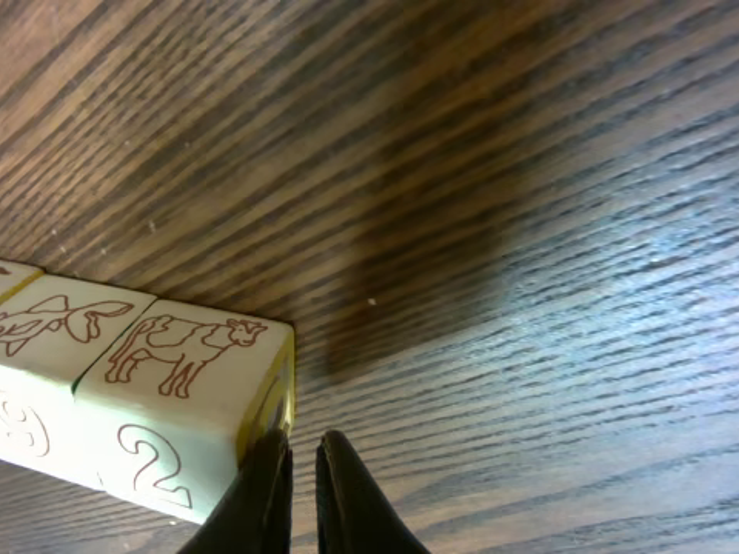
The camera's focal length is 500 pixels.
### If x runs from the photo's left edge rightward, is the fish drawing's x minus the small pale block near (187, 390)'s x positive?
No

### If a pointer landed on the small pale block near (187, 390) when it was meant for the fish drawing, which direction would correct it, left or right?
Left

